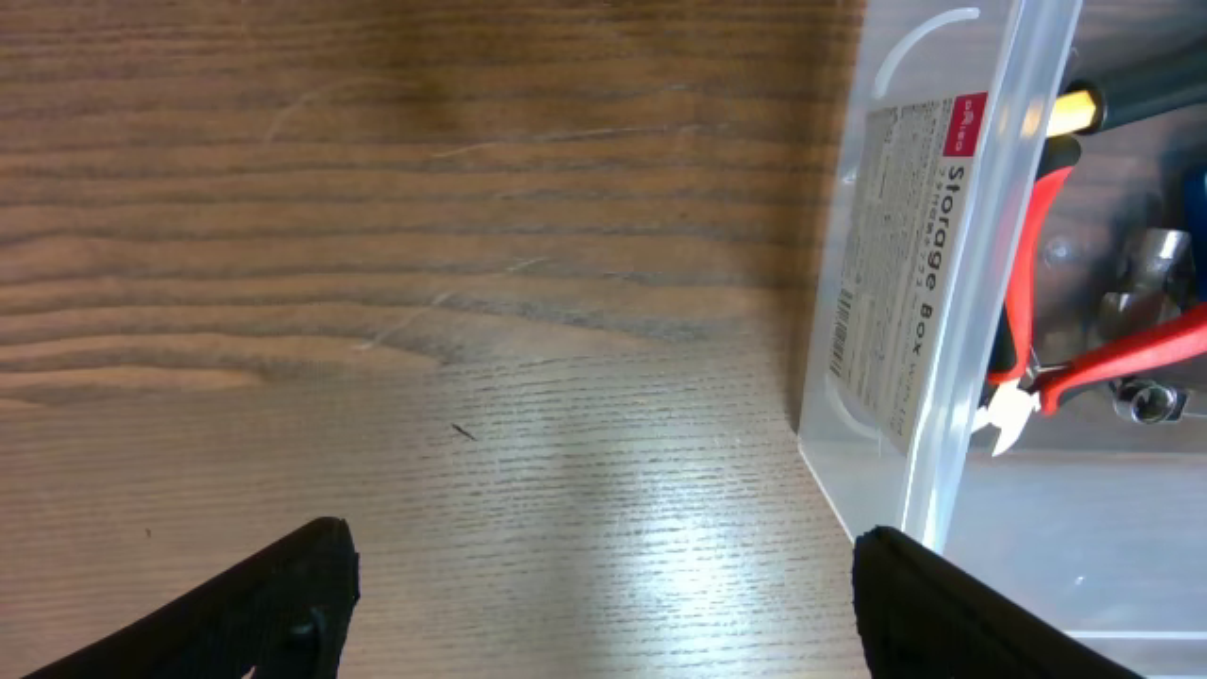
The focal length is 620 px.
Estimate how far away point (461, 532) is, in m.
0.23
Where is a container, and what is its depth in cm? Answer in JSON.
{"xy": [1070, 517], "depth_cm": 24.7}
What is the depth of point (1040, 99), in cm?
10.1
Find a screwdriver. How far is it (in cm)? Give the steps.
Location: (1134, 93)
Endpoints: (1120, 68), (1137, 120)
Size in pixels = sqrt((1137 - 1120)**2 + (120 - 68)**2) = 55 px
Physical size ~ 1.7 cm
Depth = focal length * physical size / size in pixels = 620 * 1.7 / 55 = 19.2 cm
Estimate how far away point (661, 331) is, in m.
0.21
